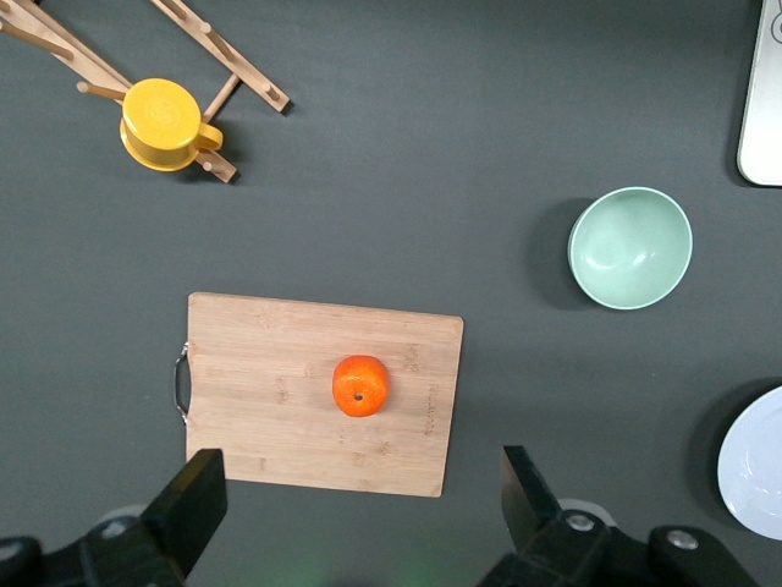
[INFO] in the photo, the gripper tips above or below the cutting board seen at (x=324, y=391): below
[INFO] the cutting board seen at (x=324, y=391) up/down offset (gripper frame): 90mm down
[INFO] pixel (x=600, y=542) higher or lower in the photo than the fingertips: lower
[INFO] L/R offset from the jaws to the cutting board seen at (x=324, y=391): 78mm left
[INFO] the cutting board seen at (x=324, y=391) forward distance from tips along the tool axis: 418mm
